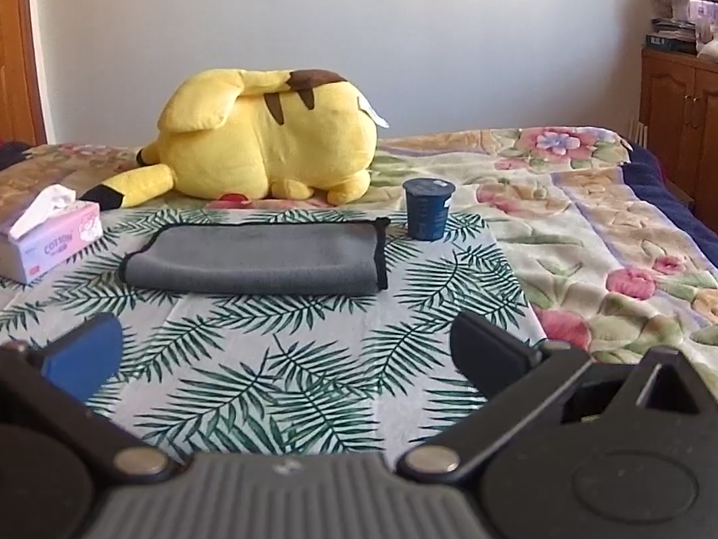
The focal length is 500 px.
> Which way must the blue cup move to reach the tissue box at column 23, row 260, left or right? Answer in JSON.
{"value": "left"}
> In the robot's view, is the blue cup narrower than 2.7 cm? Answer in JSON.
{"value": false}
